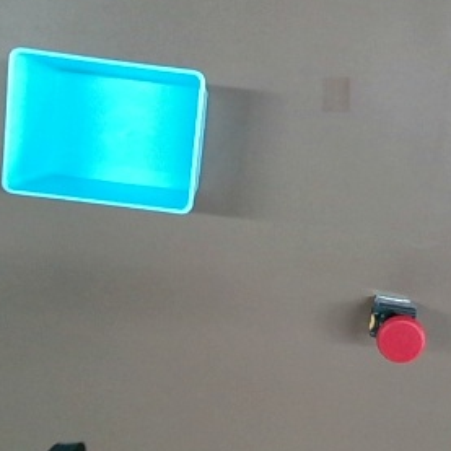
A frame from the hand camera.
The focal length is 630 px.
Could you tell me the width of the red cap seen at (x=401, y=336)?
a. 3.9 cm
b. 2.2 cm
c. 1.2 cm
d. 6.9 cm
a.
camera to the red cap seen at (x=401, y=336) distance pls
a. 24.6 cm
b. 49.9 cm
b.
